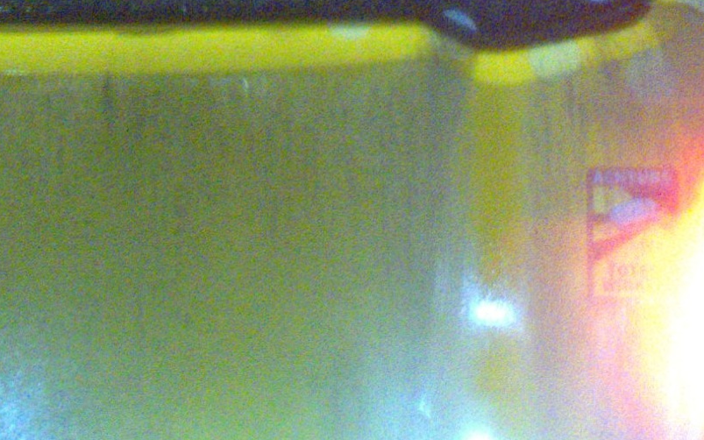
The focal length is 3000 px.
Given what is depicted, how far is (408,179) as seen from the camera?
5.36m

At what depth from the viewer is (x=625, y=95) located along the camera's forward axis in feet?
17.7

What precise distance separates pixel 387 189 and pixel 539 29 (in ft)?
1.31

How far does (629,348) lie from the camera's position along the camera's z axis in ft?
17.7

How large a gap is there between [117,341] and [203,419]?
21 cm

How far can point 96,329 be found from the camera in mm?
5380

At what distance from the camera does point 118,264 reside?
5.36 meters

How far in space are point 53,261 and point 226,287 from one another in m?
0.31

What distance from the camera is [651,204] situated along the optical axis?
5406 millimetres

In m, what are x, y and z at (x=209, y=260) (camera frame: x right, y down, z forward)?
(-0.25, 0.07, 5.37)

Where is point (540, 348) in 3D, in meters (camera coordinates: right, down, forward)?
(0.34, 0.23, 5.41)

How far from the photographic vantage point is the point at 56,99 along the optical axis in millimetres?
5371

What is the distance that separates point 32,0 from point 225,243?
55 cm

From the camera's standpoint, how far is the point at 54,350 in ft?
17.6

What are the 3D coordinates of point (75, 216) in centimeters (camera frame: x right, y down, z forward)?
(-49, -1, 536)

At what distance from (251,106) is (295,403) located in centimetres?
54

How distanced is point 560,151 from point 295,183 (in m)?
0.48

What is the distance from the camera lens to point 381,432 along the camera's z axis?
535 centimetres
